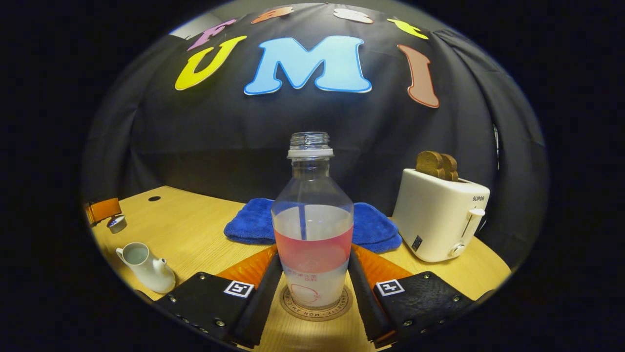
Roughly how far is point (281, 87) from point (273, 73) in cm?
6.8

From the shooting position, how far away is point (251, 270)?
0.09m

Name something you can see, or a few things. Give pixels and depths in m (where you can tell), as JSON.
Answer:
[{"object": "coaster", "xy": [337, 305]}, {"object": "toaster", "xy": [440, 214], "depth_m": 0.169}, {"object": "water bottle", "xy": [313, 234]}]

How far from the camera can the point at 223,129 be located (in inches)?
14.85

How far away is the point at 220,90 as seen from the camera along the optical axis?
0.34 metres

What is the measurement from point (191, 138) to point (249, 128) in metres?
0.24

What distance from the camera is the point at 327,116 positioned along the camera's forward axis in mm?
358

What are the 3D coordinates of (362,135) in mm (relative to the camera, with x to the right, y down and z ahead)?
(125, -129, 365)

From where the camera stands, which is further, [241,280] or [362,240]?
[362,240]

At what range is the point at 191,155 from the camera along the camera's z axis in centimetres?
41.2

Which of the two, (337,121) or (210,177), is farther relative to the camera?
(210,177)

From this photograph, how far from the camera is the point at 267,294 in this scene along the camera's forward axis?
0.237ft

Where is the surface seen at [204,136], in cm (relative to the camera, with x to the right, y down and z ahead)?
(-34.4, -15.6, 38.6)

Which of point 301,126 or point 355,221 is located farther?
point 301,126

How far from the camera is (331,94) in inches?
13.50

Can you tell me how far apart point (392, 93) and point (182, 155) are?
0.73m

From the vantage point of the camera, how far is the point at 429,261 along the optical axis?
6.87 inches

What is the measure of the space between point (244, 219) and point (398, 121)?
0.47 metres
